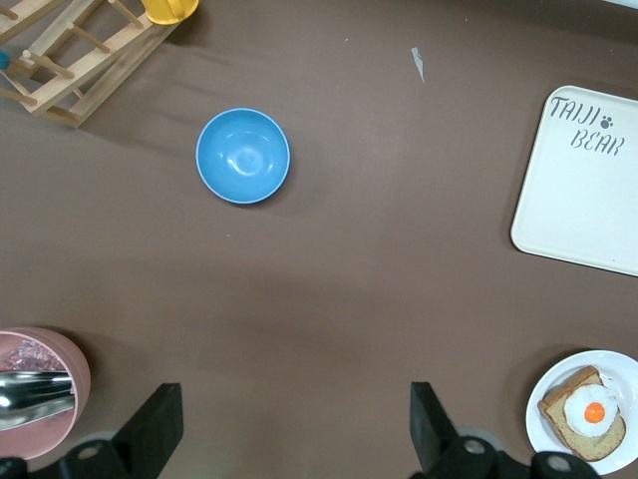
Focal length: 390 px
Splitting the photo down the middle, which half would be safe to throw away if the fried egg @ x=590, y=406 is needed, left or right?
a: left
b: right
a
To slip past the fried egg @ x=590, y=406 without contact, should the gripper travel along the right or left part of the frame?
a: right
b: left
b
